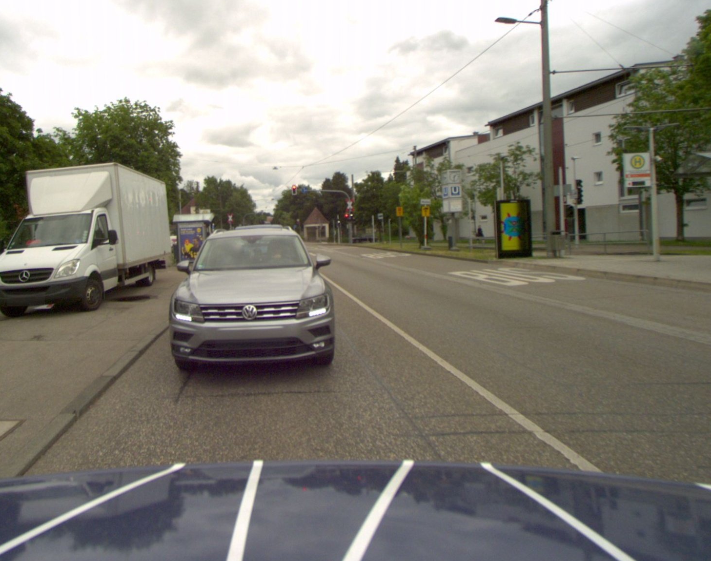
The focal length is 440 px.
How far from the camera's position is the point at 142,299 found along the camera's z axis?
11.0m

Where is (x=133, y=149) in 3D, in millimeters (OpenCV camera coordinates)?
(-23209, -13616, 41569)

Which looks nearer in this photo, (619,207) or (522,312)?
(522,312)

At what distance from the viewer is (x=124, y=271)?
9943 mm

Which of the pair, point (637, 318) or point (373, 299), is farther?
point (373, 299)

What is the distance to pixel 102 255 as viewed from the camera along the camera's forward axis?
9.01 meters

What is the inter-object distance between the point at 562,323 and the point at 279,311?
5810mm

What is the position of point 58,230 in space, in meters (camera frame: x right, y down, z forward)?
(-7.21, -1.17, 9.42)

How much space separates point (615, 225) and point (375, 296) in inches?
1097

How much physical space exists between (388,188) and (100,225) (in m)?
54.3

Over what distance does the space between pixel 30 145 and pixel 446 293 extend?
75.8 feet

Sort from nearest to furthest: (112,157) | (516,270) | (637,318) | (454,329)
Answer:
(454,329), (637,318), (516,270), (112,157)

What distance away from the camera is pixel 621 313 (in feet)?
31.2

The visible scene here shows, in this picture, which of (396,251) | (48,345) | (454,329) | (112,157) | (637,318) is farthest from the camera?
(112,157)

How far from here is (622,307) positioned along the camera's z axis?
9.98 meters

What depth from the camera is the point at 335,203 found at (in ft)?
261

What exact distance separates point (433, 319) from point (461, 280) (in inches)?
253

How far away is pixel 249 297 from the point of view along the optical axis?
4.66m

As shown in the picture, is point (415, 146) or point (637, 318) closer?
point (637, 318)

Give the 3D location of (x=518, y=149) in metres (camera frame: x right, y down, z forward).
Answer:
(12.38, -10.60, 38.31)

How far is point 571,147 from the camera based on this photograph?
36.2 metres

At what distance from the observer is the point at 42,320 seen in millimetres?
8180

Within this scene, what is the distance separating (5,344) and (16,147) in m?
20.2
